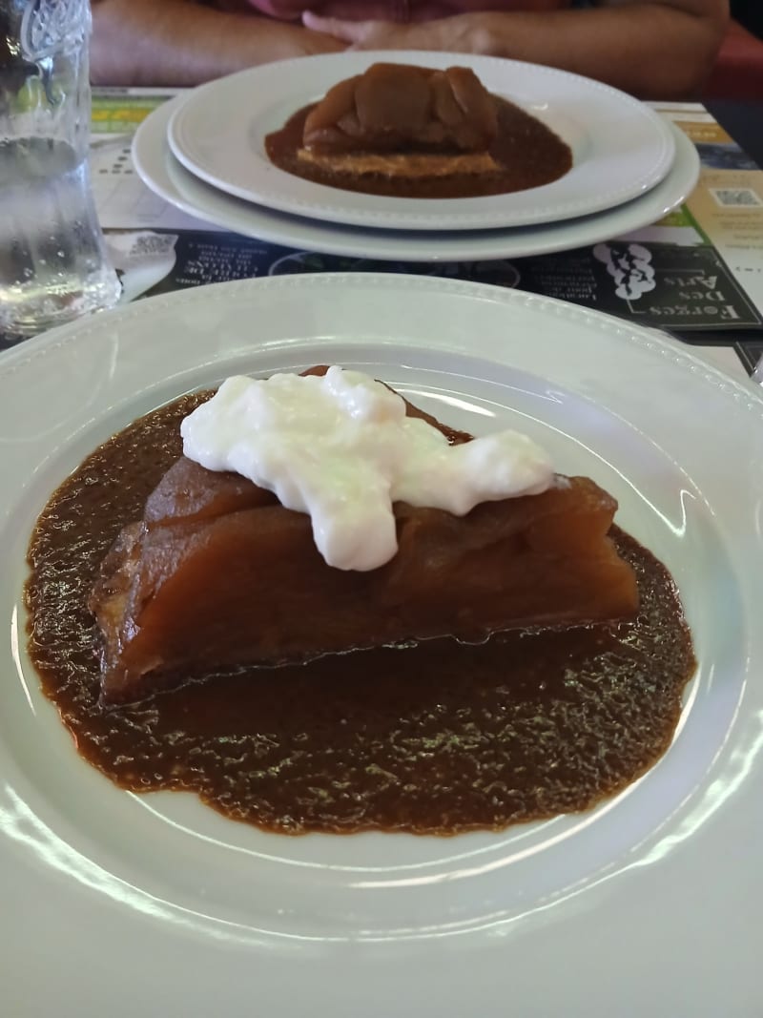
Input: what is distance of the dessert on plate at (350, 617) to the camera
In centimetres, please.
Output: About 32.2 centimetres
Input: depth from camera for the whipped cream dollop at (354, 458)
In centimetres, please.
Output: About 30.2 centimetres
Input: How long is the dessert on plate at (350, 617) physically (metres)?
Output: About 0.178 metres
